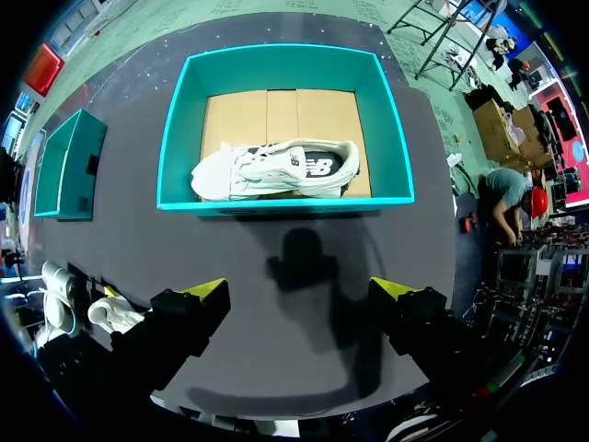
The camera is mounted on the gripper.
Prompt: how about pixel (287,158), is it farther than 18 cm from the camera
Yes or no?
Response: yes

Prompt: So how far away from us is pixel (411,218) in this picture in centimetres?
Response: 39.3 cm

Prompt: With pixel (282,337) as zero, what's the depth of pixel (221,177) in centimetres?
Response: -5.3 cm

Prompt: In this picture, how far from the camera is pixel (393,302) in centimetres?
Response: 8.2 cm

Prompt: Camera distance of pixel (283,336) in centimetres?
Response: 34.7 cm

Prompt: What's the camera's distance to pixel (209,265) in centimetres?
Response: 35.0 cm

